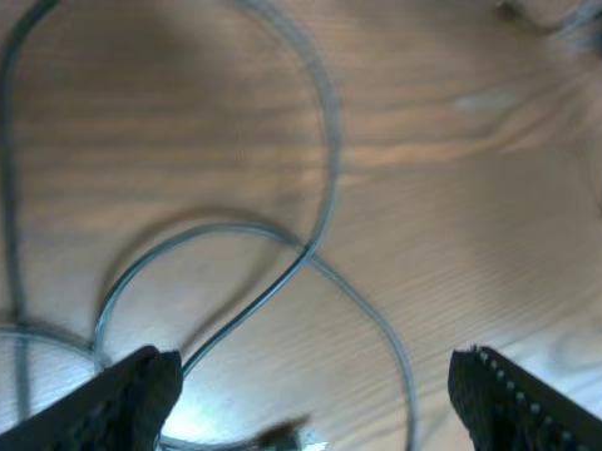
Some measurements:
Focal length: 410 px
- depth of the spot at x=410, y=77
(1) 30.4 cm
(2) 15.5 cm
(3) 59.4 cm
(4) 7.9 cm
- 1
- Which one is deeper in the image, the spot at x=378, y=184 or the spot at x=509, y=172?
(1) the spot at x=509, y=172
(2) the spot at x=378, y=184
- 1
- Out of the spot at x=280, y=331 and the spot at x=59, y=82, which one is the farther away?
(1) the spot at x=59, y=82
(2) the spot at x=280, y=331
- 2
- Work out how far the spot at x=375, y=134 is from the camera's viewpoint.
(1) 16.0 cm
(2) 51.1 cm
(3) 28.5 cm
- 3
